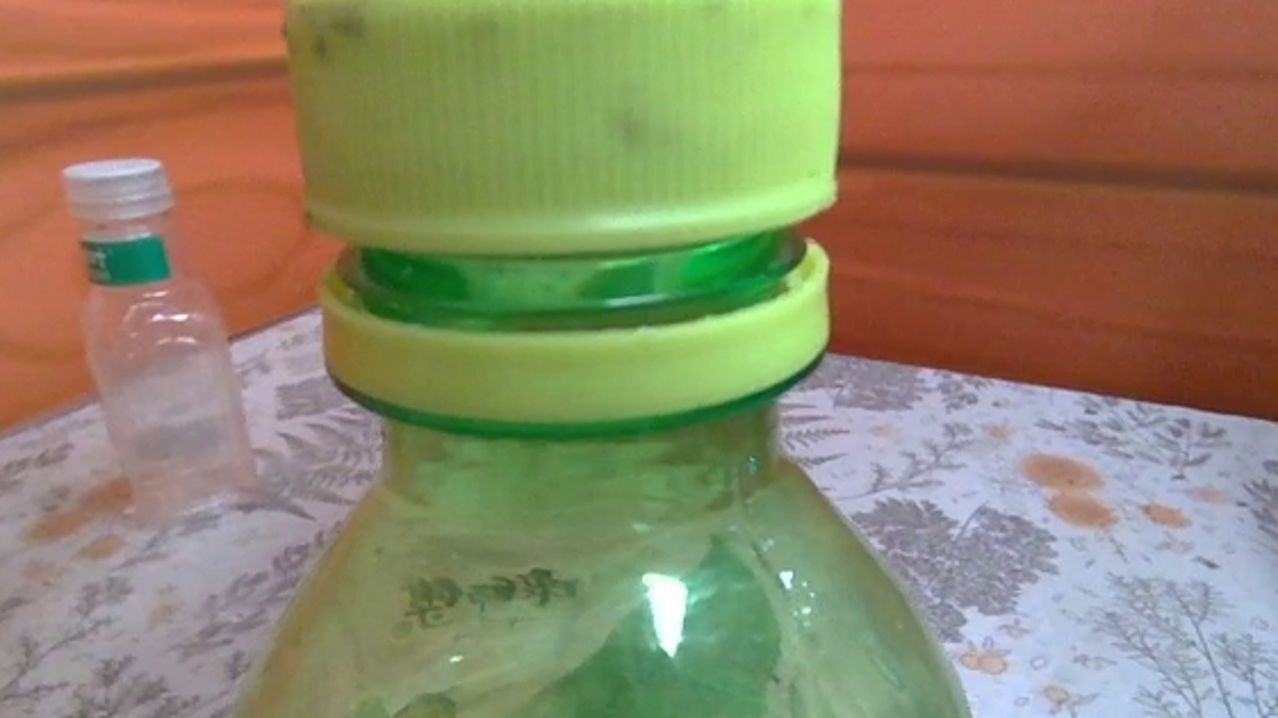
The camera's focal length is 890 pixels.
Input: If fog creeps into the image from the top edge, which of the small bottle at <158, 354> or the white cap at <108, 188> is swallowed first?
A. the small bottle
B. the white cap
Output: B.
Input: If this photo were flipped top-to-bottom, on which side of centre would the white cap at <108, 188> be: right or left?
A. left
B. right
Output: A.
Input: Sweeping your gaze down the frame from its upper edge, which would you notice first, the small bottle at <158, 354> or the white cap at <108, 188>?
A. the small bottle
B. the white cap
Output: B.
